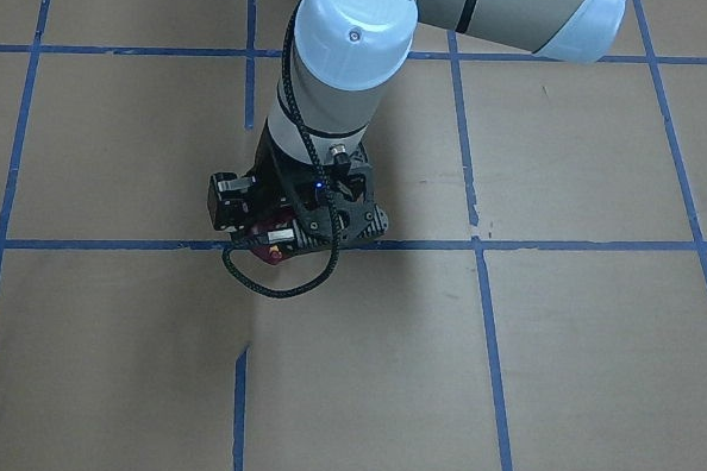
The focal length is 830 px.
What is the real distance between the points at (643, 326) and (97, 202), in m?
0.572
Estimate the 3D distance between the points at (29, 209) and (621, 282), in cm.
61.8
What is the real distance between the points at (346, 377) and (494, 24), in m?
0.382
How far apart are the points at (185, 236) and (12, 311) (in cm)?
18.0
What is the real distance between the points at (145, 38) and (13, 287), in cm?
32.0
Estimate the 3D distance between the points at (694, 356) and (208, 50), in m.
0.609
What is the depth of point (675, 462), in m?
0.766
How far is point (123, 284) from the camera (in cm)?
82.9
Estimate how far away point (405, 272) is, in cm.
84.4
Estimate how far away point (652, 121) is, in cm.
95.0
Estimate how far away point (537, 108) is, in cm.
94.8
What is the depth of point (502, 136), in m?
0.933
